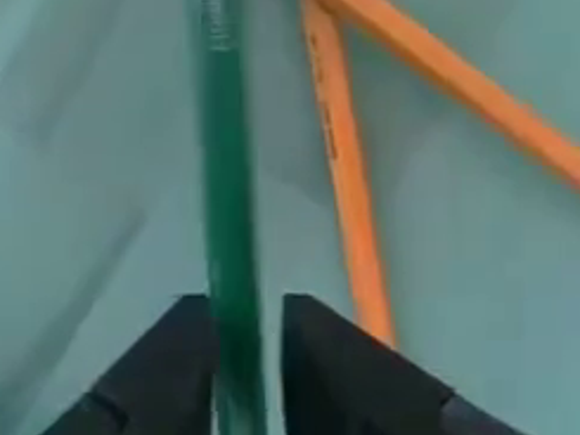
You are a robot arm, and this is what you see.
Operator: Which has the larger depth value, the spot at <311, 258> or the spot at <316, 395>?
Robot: spot at <311, 258>
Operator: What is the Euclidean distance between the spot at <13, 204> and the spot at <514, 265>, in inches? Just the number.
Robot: 4.6
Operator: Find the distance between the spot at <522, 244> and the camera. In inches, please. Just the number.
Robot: 7.3
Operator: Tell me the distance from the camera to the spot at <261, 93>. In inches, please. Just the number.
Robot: 6.6
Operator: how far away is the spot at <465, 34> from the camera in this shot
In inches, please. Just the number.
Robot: 6.9
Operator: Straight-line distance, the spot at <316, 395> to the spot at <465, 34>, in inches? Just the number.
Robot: 4.4
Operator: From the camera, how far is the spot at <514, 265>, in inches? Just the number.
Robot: 7.3
